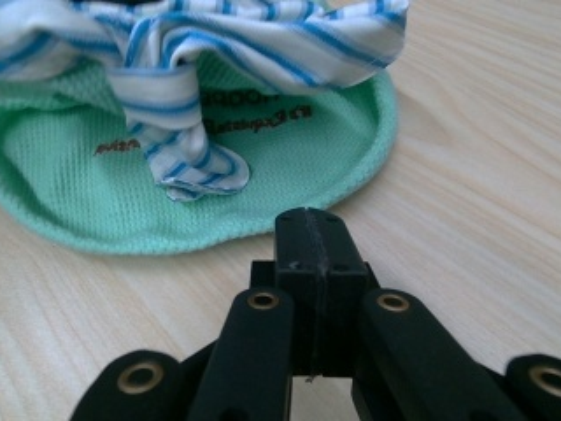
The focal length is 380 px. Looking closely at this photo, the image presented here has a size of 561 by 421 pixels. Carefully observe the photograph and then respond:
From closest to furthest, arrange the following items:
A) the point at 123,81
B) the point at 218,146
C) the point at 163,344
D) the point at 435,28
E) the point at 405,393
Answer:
1. the point at 405,393
2. the point at 123,81
3. the point at 163,344
4. the point at 218,146
5. the point at 435,28

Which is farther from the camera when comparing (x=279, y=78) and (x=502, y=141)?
(x=502, y=141)

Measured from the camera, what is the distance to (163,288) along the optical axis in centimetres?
13.8

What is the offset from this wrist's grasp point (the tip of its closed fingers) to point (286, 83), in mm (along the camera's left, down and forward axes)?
(3, -47, 9)

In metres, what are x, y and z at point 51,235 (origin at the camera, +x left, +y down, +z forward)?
(0.089, 0.010, 0.144)

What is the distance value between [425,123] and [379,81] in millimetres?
27

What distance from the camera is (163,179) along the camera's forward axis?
140 mm

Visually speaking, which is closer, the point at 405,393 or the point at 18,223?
the point at 405,393

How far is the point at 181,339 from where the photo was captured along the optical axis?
12.9cm

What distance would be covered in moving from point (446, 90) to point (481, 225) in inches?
2.68

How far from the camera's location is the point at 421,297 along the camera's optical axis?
0.434 feet

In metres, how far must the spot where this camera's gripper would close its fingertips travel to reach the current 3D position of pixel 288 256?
0.035

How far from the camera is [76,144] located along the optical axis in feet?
0.548

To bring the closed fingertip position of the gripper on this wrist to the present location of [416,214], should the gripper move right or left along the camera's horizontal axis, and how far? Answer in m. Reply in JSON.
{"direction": "right", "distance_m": 0.047}

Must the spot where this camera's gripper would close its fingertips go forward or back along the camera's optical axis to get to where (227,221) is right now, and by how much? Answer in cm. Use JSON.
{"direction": "forward", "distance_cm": 3.2}

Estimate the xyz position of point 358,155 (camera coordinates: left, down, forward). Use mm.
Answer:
(-32, -23, 159)

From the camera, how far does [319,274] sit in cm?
7.2

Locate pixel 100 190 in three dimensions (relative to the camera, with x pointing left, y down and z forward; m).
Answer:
(0.076, -0.009, 0.159)

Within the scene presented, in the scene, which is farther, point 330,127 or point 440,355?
point 330,127

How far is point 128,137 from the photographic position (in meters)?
0.169

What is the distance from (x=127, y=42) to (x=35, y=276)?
0.097 metres

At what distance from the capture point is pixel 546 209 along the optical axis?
0.146 meters

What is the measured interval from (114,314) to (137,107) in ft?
0.241

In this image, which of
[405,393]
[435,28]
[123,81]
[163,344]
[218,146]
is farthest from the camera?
[435,28]

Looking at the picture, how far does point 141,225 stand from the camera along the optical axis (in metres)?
0.150

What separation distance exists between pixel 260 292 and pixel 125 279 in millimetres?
89

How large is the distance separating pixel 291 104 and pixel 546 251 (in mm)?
114
